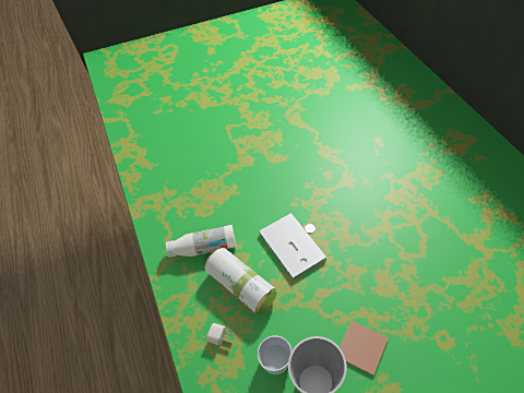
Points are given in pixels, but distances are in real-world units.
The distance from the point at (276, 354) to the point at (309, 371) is 2.4 inches.
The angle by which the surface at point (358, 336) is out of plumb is 90°.
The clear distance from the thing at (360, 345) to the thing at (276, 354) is 2.9 inches.
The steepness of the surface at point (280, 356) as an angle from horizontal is 0°.
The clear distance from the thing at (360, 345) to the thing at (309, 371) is 0.9 inches.
